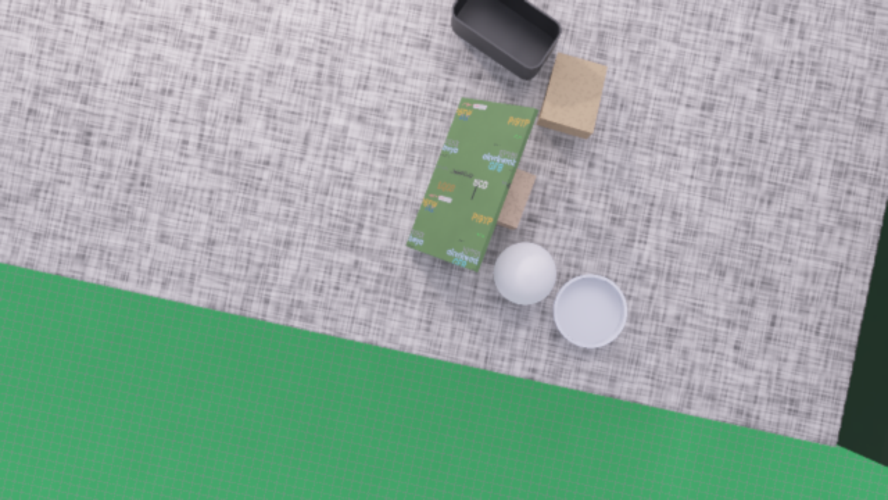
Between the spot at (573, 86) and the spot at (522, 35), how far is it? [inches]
3.3
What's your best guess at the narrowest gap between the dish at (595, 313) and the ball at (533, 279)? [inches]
0.5
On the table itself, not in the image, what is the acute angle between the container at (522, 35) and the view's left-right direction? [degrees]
34
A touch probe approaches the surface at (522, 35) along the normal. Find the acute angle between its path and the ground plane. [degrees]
90
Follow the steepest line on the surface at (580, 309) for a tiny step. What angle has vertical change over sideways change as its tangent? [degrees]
0
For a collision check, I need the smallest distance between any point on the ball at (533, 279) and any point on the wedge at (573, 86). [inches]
5.1
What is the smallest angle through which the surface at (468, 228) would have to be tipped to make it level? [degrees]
45
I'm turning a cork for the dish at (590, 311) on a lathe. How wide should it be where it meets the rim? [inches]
2.9
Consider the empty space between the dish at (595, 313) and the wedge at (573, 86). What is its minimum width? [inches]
5.9
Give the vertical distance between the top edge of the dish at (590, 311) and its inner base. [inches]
0.6
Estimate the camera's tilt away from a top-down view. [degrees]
2
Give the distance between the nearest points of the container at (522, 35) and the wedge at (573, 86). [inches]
0.2
